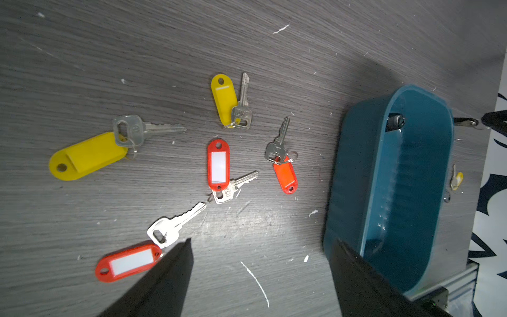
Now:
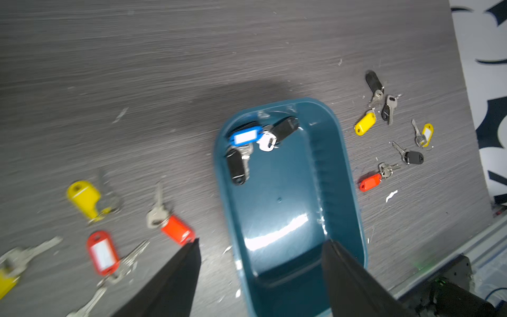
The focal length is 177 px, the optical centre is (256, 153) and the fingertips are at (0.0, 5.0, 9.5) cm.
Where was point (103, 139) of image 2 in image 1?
[259, 45]
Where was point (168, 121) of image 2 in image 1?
[314, 61]
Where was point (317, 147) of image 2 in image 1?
[407, 151]
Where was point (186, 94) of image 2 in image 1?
[335, 44]
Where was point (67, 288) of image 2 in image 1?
[172, 188]
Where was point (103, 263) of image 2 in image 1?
[215, 177]
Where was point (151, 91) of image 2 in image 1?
[312, 22]
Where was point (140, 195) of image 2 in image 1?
[268, 122]
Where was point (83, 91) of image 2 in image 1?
out of view
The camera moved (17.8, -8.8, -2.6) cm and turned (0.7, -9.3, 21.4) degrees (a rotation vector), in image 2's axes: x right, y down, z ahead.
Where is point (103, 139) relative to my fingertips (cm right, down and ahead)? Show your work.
Match in image 1: (259, 45)
Lens distortion: small
Corrected for the turn = (259, 45) rotated by (-0.7, 9.3, -21.4) degrees = (248, 49)
Disparity in x = 248 − 103 = 145 px
Pixels from centre = 248 − 256 = -8 px
Depth = (focal length × move right − pixels from centre × move ahead) / disparity = (177 × 17.8 − (-8) × (-2.6)) / 145 = (3150.6 − 20.8) / 145 = 3129.8 / 145 = 21.6 cm
Right of the camera ≈ -18.8 cm
Down from the camera ≈ -1.6 cm
Offset = (right, down, depth) − fingertips = (-18.8, -1.6, 21.6) − (0.0, 5.0, 9.5) = (-18.8, -6.6, 12.1) cm
Between the fingers? no
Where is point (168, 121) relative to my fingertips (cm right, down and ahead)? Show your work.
Match in image 1: (314, 61)
Lens distortion: small
Corrected for the turn = (314, 61) rotated by (-0.7, 9.3, -21.4) degrees = (306, 38)
Disparity in x = 306 − 168 = 138 px
Pixels from centre = 306 − 256 = 50 px
Depth = (focal length × move right − pixels from centre × move ahead) / disparity = (177 × 17.8 − 50 × (-2.6)) / 138 = (3150.6 − (-130)) / 138 = 3280.6 / 138 = 23.8 cm
Right of the camera ≈ -12.0 cm
Down from the camera ≈ -4.0 cm
Offset = (right, down, depth) − fingertips = (-12.0, -4.0, 23.8) − (0.0, 5.0, 9.5) = (-12.0, -9.0, 14.3) cm
Between the fingers? no
